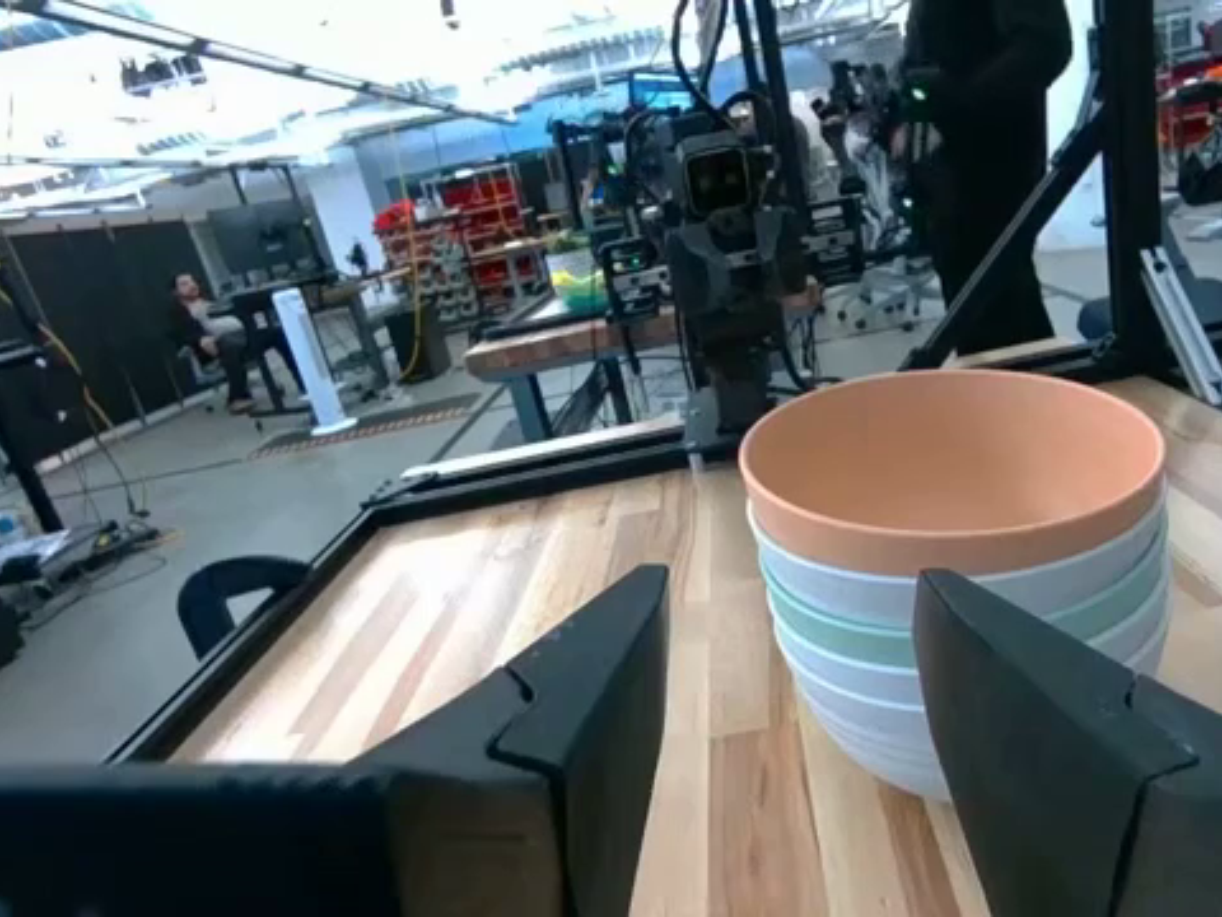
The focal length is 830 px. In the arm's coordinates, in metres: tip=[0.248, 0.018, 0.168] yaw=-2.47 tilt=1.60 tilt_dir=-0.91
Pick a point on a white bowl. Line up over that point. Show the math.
White bowl: at (859, 597)
Spot straight below the gripper: below the image
Error right in the image ≈ 0.015 m
Error up in the image ≈ 0.140 m
Image right, in the arm's axes = (cos(yaw), sin(yaw)) = (cos(-2.47), sin(-2.47)) = (-0.783, -0.622)
Image up, in the arm's axes = (-sin(yaw), cos(yaw)) = (0.622, -0.783)
Move = error right · image right + error up · image up = 0.015 · (-0.783, -0.622) + 0.140 · (0.622, -0.783) = (0.075, -0.119) m
New position = tip + move = (0.248, 0.018) + (0.075, -0.119) = (0.323, -0.101) m
Distance to move = √(0.075² + (-0.119)²) = 0.141 m
Lined up before the move (within 0.02 m)? 0.141 ≥ 0.02, so no
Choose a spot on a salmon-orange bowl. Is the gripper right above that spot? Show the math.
Salmon-orange bowl: at (976, 472)
Spot straight below the gripper: below the image
Error right in the image ≈ 0.081 m
Error up in the image ≈ 0.243 m
Image right, in the arm's axes = (cos(yaw), sin(yaw)) = (cos(-2.47), sin(-2.47)) = (-0.783, -0.622)
Image up, in the arm's axes = (-sin(yaw), cos(yaw)) = (0.622, -0.783)
Move = error right · image right + error up · image up = 0.081 · (-0.783, -0.622) + 0.243 · (0.622, -0.783) = (0.088, -0.241) m
New position = tip + move = (0.248, 0.018) + (0.088, -0.241) = (0.336, -0.223) m
Distance to move = √(0.088² + (-0.241)²) = 0.257 m
Lined up (within 0.02 m)? 0.257 ≥ 0.02, so no
